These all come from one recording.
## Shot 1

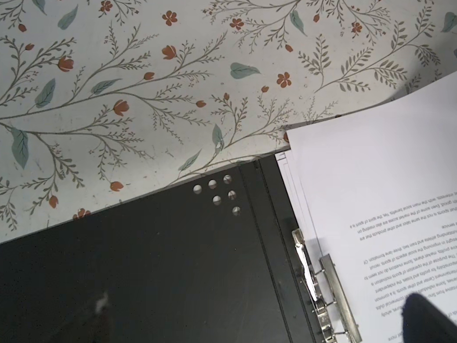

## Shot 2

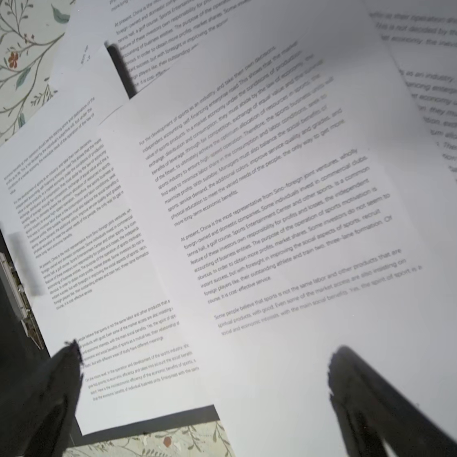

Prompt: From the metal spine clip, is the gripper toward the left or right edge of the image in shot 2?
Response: right

